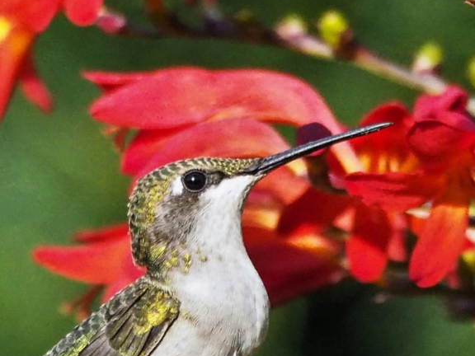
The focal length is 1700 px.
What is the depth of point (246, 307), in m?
0.251
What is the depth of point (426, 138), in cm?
22.6
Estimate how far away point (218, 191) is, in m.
0.265
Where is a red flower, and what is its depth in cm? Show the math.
Pixel: (215, 134)
Edges: (91, 112), (324, 194)
Size in pixels = √((324 − 91)² + (194 − 112)²) = 247 px
Physical size ≈ 3.6 cm
Distance from the camera = focal length × physical size ÷ size in pixels = 1700 × 3.6 ÷ 247 = 24.8 cm
